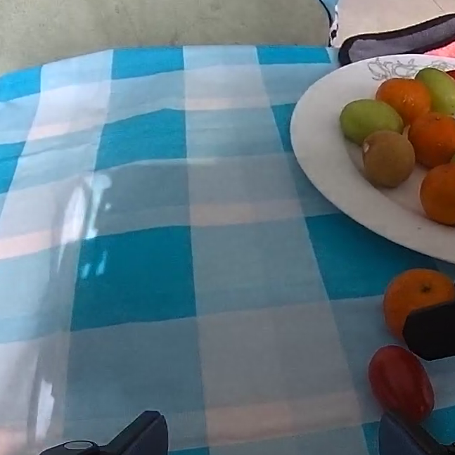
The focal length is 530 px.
In terms of depth, which comes first from the camera: the small red fruit or the tabletop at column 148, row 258?
the small red fruit
Edge to edge, how wide is the small red fruit?
3.0 centimetres
Measure the straight-line distance from the tabletop to the small red fruit at column 399, row 384.
12.9 centimetres
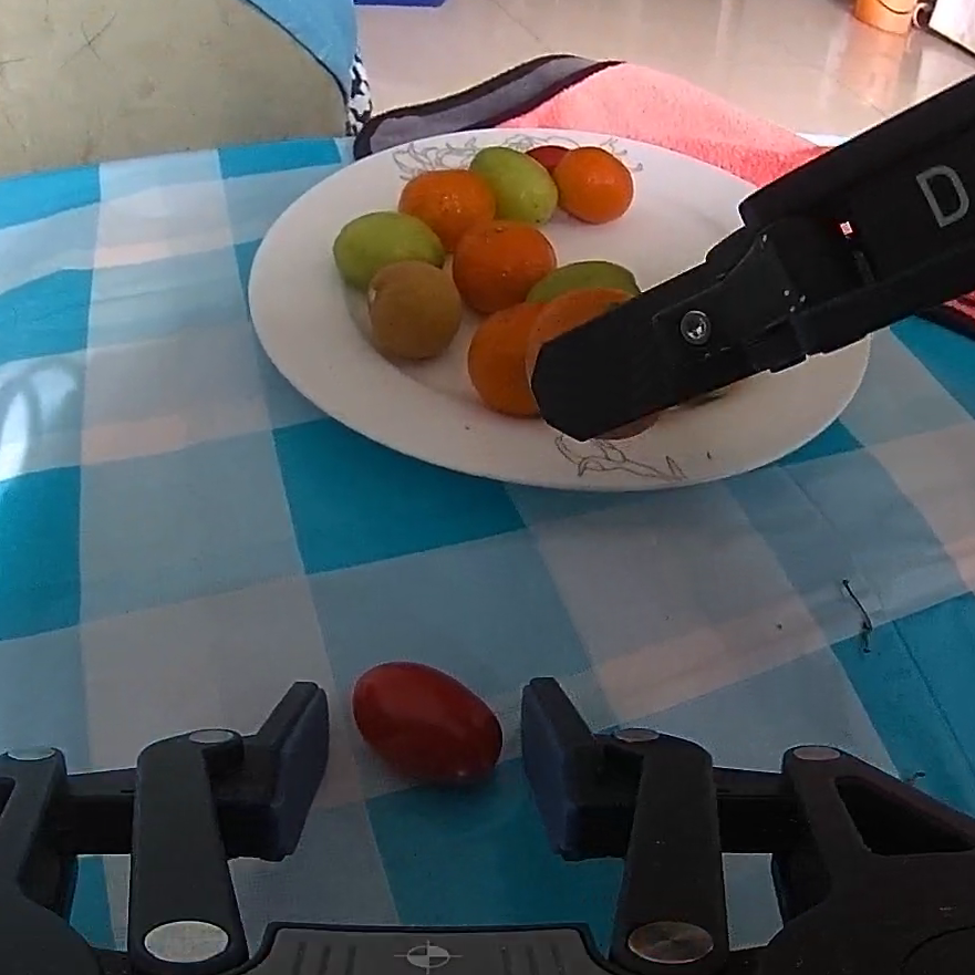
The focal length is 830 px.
In terms of depth, which comes first from the camera: the blue-and-white checked cloth or the red cherry tomato?
the red cherry tomato
Edge to edge, how wide is the red cherry tomato?
2.2 centimetres
Measure the straight-line distance from the plate at column 309, row 336 to the blue-and-white checked cloth at column 43, row 447.
8.7 centimetres
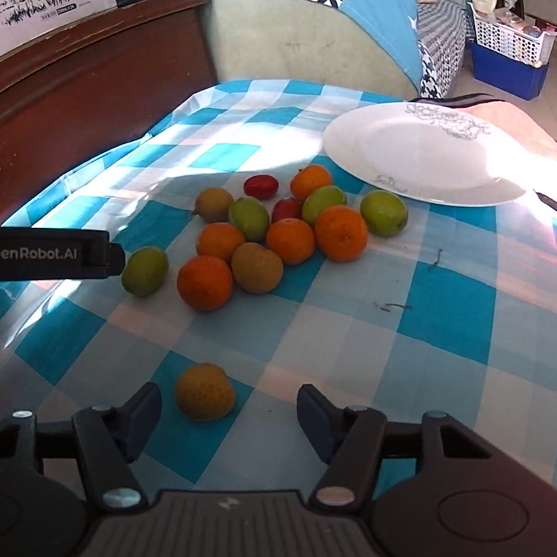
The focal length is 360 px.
Edge to edge, how wide is the yellowish-brown fruit?
2.8 centimetres
